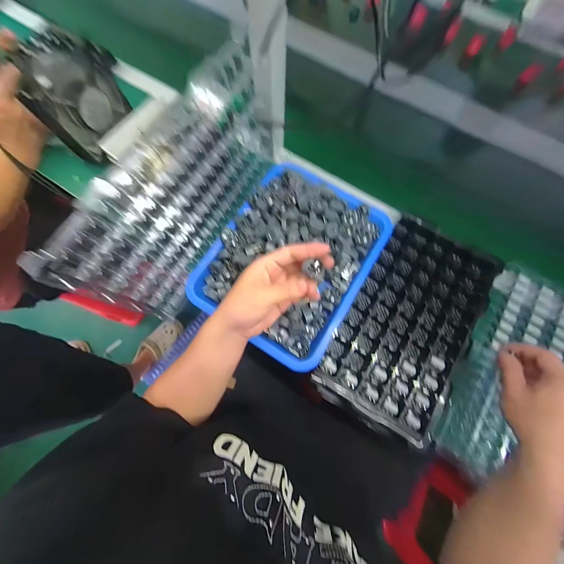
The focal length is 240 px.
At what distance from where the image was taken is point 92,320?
1127 millimetres

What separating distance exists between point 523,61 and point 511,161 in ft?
2.229

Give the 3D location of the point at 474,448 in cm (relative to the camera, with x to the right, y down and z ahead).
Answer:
(29.6, 25.6, 37.2)

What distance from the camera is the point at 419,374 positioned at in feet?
1.303

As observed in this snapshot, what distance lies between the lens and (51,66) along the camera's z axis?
1.325ft

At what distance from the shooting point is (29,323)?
1001mm

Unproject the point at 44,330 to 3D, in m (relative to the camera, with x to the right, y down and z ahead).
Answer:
(-1.014, 0.208, 1.034)

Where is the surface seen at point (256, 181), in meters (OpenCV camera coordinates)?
(-0.051, -0.200, 0.484)

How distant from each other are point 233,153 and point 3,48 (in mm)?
661

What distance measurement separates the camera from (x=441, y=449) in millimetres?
378

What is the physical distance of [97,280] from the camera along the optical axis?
28.5 cm

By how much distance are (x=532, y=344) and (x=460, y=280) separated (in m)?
0.155

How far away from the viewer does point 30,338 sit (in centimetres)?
46.7

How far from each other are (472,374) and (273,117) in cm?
55.8

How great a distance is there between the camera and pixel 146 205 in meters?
0.290

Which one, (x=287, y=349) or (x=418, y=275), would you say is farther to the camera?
(x=418, y=275)

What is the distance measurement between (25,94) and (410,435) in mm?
801

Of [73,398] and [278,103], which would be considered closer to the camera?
[278,103]

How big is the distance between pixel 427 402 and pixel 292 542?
26.7 centimetres

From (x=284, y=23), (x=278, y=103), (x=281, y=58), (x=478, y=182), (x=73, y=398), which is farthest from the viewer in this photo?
(x=478, y=182)

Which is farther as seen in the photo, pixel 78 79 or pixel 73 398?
pixel 73 398

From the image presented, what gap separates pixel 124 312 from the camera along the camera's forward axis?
1162 millimetres

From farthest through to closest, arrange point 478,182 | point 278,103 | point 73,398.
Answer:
point 478,182, point 73,398, point 278,103
